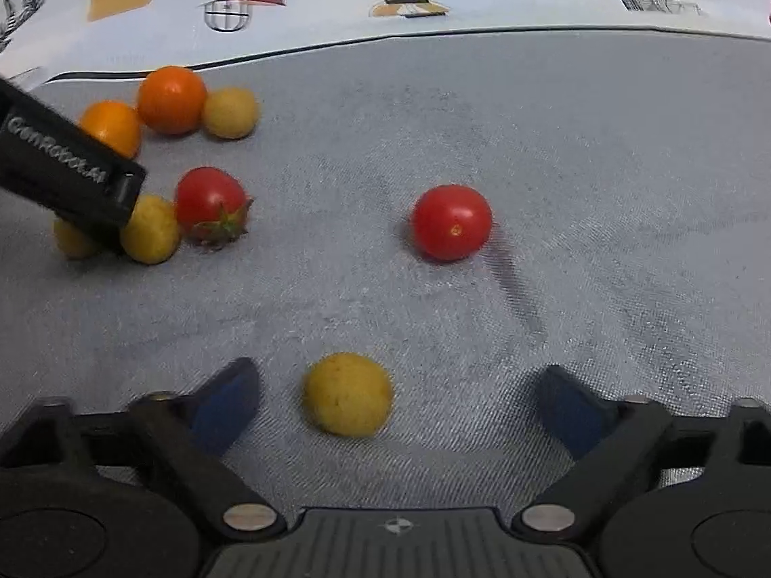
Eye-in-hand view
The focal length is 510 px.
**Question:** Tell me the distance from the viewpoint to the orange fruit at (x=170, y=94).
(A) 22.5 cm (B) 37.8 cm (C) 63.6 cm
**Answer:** (A) 22.5 cm

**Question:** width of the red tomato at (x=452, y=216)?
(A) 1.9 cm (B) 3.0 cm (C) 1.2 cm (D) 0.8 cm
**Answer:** (B) 3.0 cm

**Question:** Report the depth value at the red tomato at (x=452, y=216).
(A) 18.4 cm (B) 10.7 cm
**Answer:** (A) 18.4 cm

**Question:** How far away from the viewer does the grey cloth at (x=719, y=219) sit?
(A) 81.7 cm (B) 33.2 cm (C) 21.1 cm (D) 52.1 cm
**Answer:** (C) 21.1 cm

